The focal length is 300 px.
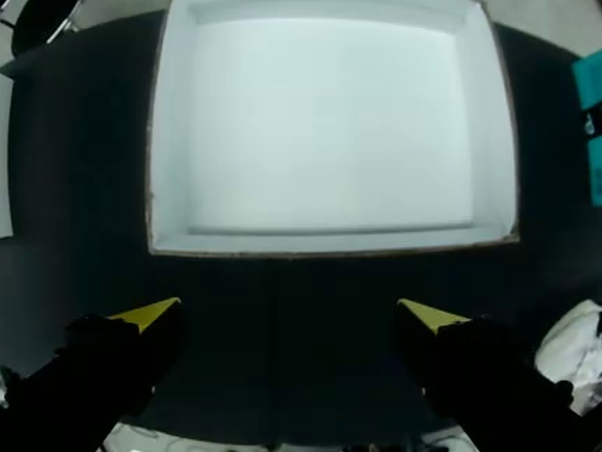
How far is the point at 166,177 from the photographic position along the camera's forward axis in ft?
0.894

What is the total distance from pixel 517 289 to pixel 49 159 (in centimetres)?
75.9

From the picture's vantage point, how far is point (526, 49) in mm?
331

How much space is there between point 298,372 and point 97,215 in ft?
1.147

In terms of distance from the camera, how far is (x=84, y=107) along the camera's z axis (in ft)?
1.067

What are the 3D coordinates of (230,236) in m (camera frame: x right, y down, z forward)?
(-0.078, 0.012, 0.323)

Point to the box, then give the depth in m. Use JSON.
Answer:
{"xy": [163, 129], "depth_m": 0.256}

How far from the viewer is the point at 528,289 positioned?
37.0 centimetres

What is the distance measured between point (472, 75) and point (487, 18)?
8.5 centimetres

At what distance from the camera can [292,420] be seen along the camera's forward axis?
380mm

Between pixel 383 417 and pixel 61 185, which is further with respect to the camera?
pixel 383 417

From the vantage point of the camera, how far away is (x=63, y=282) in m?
0.351

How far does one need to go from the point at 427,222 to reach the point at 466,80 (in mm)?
205

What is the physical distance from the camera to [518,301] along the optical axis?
37.1 centimetres

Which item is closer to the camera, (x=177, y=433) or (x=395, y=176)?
(x=395, y=176)

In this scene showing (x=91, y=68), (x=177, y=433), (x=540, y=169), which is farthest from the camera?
(x=177, y=433)

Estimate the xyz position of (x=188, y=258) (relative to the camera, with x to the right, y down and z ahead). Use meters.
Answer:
(-0.139, 0.043, 0.351)

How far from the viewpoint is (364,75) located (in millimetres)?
333
